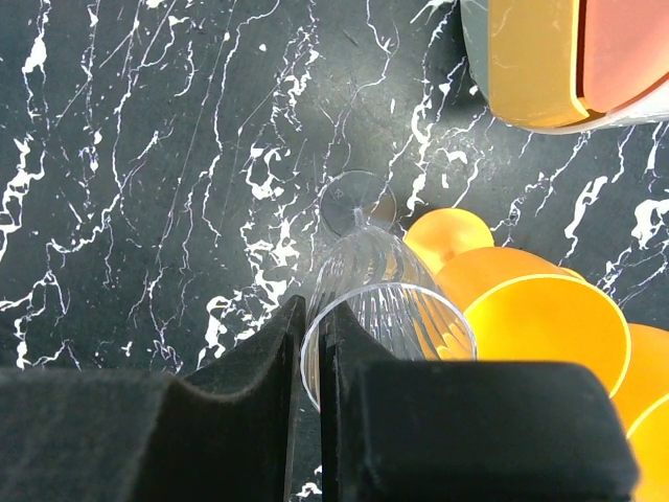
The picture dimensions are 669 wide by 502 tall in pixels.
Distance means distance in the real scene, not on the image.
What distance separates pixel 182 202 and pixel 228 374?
0.282 meters

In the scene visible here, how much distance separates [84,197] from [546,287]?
0.341 meters

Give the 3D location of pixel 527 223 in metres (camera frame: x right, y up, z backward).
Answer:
(0.152, 0.025, -0.324)

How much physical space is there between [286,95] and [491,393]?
0.992 ft

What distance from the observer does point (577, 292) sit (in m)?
0.178

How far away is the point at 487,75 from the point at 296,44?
143 millimetres

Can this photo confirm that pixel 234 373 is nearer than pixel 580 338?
Yes

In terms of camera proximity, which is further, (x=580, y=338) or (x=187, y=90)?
(x=187, y=90)

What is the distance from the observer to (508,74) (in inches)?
7.38

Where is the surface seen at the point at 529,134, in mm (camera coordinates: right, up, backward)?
(144, 90, -304)

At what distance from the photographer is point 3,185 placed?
330mm

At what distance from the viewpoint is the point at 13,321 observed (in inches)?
14.48

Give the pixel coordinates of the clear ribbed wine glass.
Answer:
[382, 282]

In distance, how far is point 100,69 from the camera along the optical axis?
0.301 m

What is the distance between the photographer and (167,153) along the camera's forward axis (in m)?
0.318

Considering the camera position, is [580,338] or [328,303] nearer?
[328,303]

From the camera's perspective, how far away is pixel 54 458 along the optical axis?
0.029 m

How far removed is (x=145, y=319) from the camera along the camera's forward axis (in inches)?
14.25
